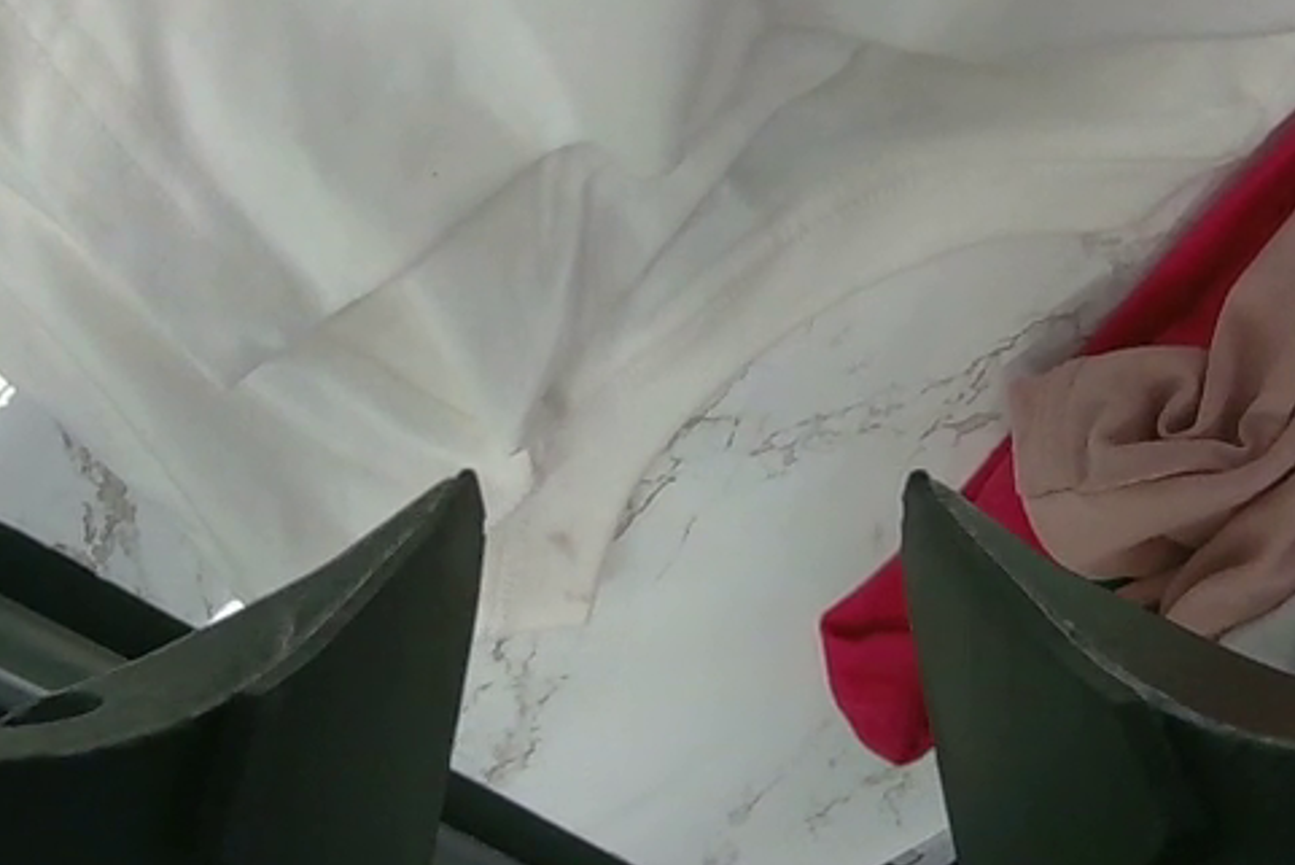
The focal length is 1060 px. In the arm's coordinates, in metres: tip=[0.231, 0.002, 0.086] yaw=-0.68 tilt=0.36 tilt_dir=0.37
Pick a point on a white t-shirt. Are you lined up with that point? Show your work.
White t-shirt: pixel (520, 39)
Going straight down, the gripper lands at: (628, 287)
Gap right in the image: about -0.016 m
Gap up in the image: about 0.050 m
Image right, in the arm's axes = (cos(yaw), sin(yaw)) = (cos(-0.68), sin(-0.68)) = (0.778, -0.629)
Image up, in the arm's axes = (-sin(yaw), cos(yaw)) = (0.629, 0.778)
Move = gap right * image right + gap up * image up = -0.016 * (0.778, -0.629) + 0.050 * (0.629, 0.778) = (0.019, 0.049) m
Target = tip + move = (0.231, 0.002) + (0.019, 0.049) = (0.250, 0.051) m
Length of the move = sqrt(0.019^2 + 0.049^2) = 0.053 m
Lined up (within 0.02 m)? 0.053 >= 0.02, so no
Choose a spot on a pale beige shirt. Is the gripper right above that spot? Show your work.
Pale beige shirt: pixel (1250, 432)
Going straight down, the gripper lands at: (628, 287)
Gap right in the image: about 0.115 m
Gap up in the image: about -0.023 m
Image right, in the arm's axes = (cos(yaw), sin(yaw)) = (cos(-0.68), sin(-0.68)) = (0.778, -0.629)
Image up, in the arm's axes = (-sin(yaw), cos(yaw)) = (0.629, 0.778)
Move = gap right * image right + gap up * image up = 0.115 * (0.778, -0.629) + (-0.023) * (0.629, 0.778) = (0.075, -0.090) m
Target = tip + move = (0.231, 0.002) + (0.075, -0.090) = (0.306, -0.088) m
Length of the move = sqrt(0.075^2 + (-0.090)^2) = 0.117 m
Lined up (within 0.02 m)? 0.117 >= 0.02, so no
